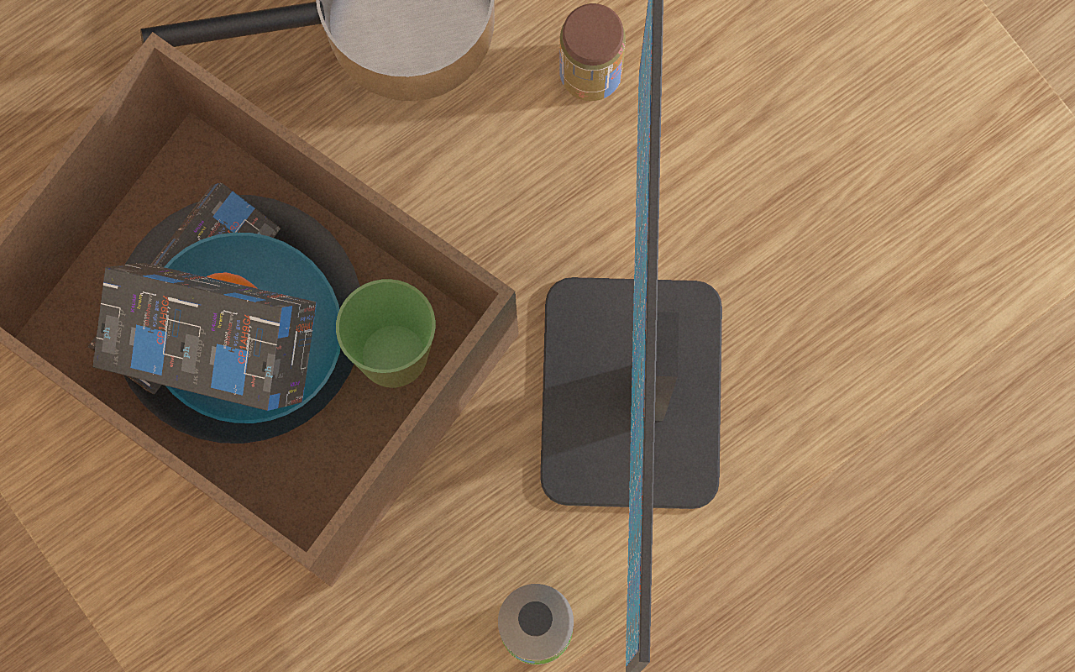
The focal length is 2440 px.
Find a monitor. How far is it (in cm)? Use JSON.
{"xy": [605, 375], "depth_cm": 232.7}
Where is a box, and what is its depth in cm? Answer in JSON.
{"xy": [204, 335], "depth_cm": 209.5}
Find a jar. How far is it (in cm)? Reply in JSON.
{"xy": [591, 52], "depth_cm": 225.4}
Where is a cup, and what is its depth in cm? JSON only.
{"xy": [386, 331], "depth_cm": 229.7}
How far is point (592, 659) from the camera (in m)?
2.97
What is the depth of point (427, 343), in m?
2.26
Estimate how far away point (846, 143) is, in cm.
237.5
